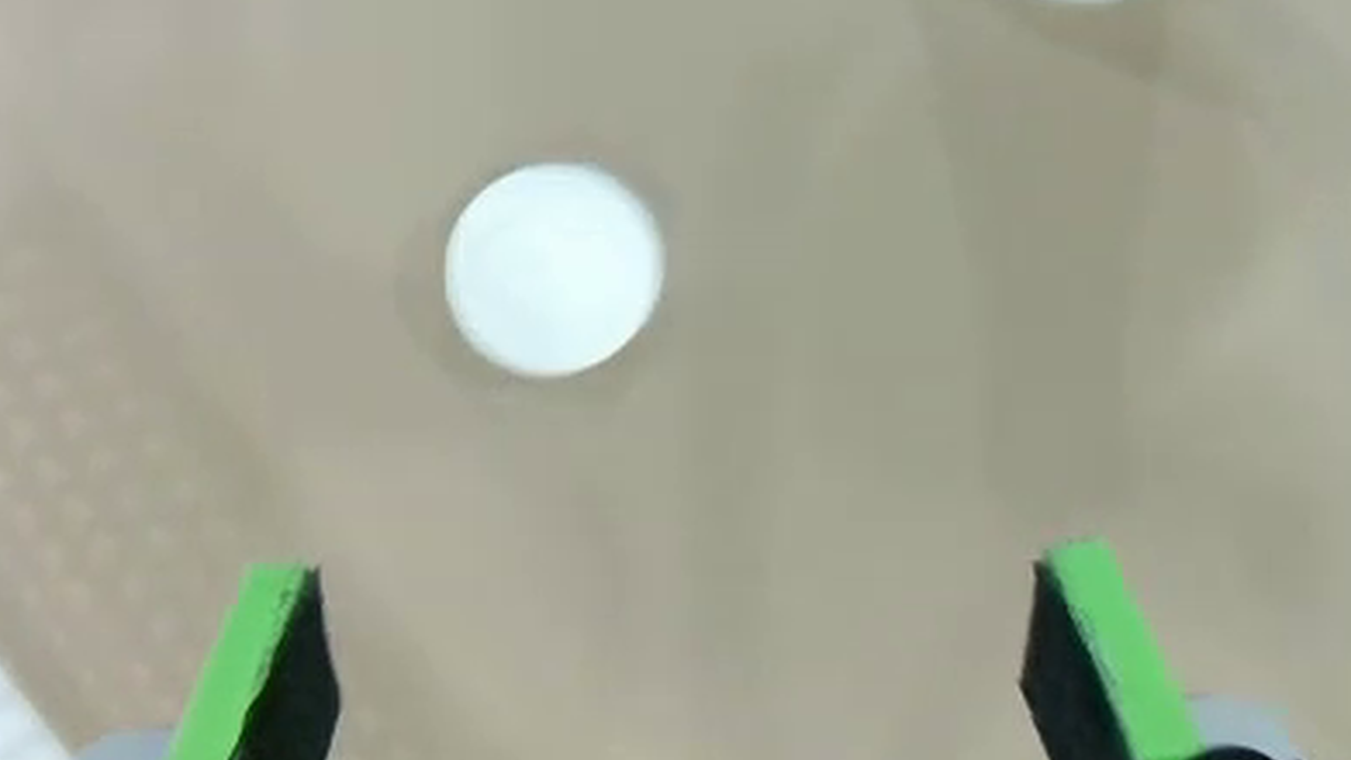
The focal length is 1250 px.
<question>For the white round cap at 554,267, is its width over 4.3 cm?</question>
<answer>Yes</answer>
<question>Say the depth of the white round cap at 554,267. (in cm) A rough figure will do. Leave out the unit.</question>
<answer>32</answer>
